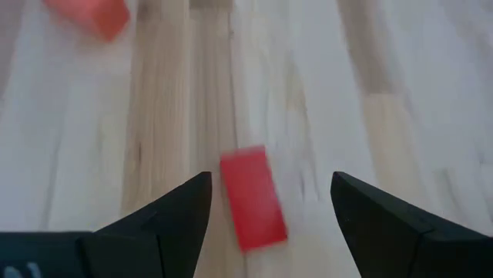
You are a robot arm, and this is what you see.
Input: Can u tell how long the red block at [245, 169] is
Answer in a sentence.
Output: The maximum extent of the red block at [245, 169] is roughly 5.9 cm.
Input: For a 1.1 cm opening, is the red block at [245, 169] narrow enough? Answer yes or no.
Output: No
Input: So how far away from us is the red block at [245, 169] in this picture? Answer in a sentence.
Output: The distance between the lens and the red block at [245, 169] is 15.8 cm.
